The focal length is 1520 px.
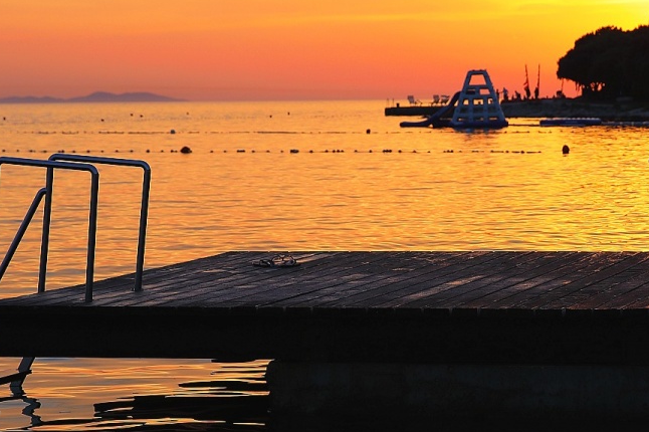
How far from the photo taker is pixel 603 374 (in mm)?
12143

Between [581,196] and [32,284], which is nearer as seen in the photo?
[32,284]

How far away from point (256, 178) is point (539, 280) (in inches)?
2205

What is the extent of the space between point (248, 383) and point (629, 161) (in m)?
65.7

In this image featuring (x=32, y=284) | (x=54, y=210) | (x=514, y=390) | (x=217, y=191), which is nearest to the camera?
(x=514, y=390)

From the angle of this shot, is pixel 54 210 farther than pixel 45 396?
Yes

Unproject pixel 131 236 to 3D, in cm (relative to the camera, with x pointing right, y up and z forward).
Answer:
(-426, -46, 3433)

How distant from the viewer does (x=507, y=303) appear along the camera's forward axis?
1208 centimetres

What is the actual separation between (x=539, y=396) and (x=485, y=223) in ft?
81.5

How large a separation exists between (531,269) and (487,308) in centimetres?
290

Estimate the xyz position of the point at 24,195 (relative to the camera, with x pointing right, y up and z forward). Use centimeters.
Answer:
(-1193, 81, 6248)

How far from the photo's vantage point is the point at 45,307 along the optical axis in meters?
12.4

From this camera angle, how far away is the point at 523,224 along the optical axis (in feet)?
120

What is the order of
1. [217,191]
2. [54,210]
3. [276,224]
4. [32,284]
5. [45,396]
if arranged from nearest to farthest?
[45,396] < [32,284] < [276,224] < [54,210] < [217,191]

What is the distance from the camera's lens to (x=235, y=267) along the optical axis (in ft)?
50.6

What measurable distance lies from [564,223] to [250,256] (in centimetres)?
2116

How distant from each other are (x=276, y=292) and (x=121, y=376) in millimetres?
3477

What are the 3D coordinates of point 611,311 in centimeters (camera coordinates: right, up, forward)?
(218, -73, 1141)

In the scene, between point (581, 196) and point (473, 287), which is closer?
point (473, 287)

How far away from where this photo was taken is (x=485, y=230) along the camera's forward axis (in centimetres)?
3452

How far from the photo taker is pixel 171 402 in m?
14.4

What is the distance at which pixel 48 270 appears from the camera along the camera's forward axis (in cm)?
2612

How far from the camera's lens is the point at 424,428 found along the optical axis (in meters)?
12.3
